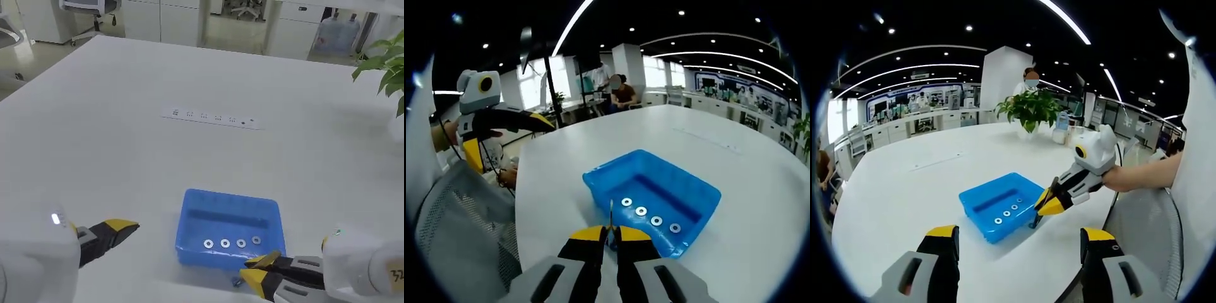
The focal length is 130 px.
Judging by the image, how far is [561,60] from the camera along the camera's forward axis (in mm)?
3206

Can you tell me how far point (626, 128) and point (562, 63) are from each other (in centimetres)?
438.9

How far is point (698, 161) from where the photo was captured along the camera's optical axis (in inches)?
10.95

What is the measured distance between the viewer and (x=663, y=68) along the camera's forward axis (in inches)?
178.13

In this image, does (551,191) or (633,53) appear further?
(633,53)

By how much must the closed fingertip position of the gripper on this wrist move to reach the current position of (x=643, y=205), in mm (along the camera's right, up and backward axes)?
(49, -8, -70)

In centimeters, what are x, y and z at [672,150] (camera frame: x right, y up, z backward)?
(17.1, 3.0, -33.6)

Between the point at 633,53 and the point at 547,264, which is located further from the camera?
the point at 633,53

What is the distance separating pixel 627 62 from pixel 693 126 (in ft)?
12.50

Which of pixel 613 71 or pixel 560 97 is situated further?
pixel 613 71

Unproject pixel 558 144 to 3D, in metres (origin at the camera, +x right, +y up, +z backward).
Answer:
(-0.192, 0.063, -0.476)

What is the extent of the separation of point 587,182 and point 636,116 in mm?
607

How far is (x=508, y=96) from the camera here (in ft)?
9.39

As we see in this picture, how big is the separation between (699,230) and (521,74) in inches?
187.41

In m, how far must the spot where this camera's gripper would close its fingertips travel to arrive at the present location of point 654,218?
0.08

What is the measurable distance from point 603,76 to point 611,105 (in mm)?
743

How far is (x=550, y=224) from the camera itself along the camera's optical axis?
0.596 feet

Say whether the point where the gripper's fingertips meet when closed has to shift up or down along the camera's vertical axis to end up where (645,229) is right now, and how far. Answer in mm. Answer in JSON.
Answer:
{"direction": "down", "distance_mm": 30}

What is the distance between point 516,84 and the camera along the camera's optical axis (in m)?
2.83

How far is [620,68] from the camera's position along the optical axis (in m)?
3.44

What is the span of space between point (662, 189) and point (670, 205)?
1.34 inches

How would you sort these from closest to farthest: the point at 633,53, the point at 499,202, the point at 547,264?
the point at 547,264, the point at 499,202, the point at 633,53

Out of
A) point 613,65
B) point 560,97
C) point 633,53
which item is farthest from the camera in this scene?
point 613,65

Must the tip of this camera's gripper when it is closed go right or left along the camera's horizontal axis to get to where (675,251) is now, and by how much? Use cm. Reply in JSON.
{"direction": "right", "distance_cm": 5.2}

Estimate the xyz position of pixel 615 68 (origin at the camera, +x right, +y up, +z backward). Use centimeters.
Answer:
(17.7, 305.6, -364.3)

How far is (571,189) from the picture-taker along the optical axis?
255 mm

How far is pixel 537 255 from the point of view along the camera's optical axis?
132 millimetres
